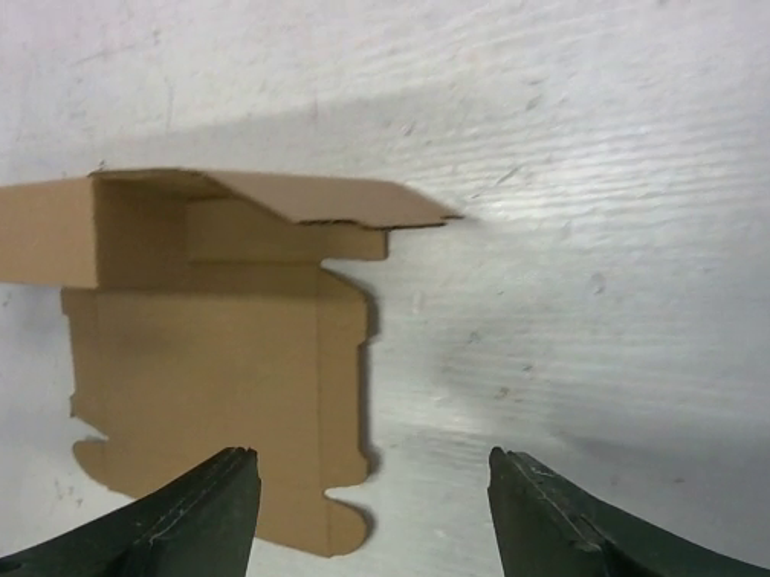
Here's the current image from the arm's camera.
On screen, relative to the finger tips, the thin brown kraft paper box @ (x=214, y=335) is higher.
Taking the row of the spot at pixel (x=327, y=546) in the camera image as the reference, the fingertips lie above it.
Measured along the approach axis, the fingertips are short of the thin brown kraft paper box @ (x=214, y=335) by 75 mm.
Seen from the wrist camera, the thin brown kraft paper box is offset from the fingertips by 59 mm left.
